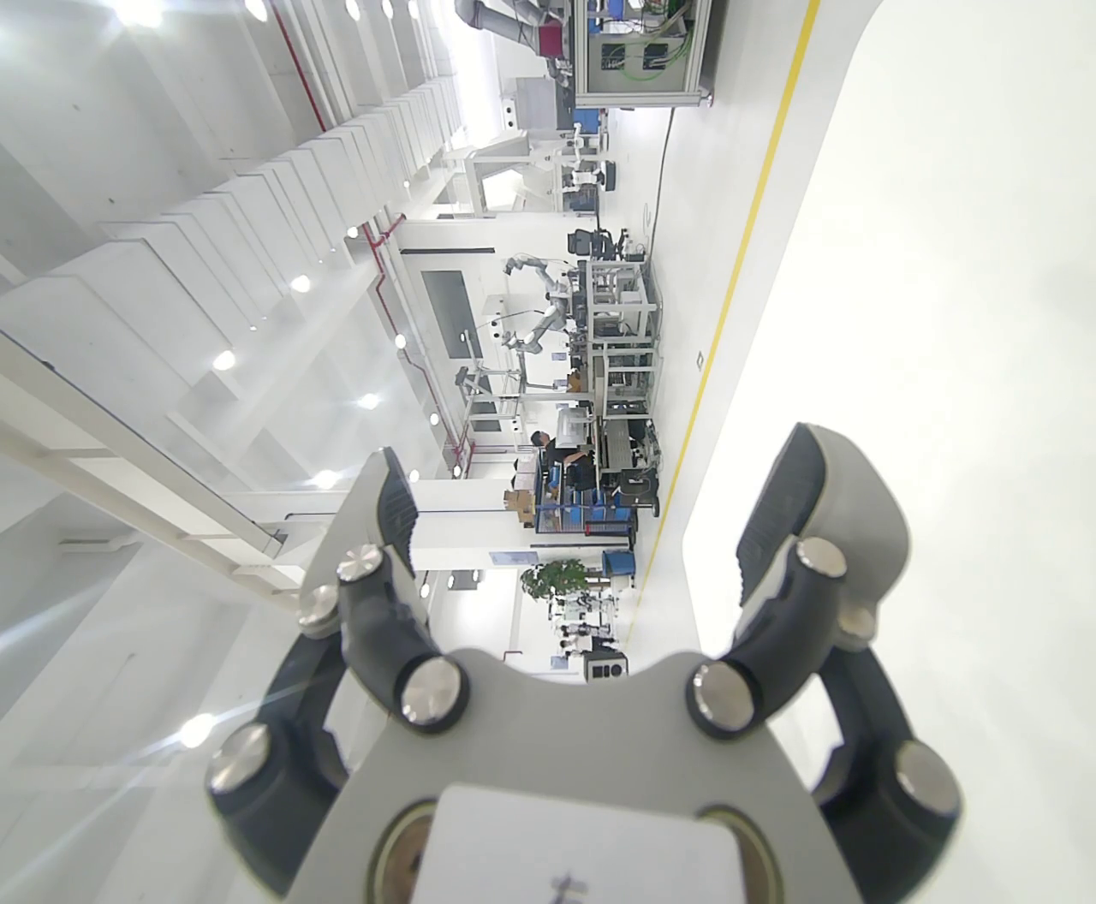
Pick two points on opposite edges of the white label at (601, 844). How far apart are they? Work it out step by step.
Actual size ≈ 3.6 cm
Edge pixels: (427, 844), (736, 844)
Size in pixels = 736 − 427 = 309 px
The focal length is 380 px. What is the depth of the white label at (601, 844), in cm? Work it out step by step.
Depth = focal length × actual size / size in pixels = 380 × 3.6 / 309 = 4.4 cm
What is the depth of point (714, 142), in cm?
259.5
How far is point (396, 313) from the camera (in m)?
6.18
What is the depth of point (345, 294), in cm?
474.9
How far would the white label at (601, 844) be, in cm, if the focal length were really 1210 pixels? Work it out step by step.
Depth = focal length × actual size / size in pixels = 1210 × 3.6 / 309 = 14.1 cm
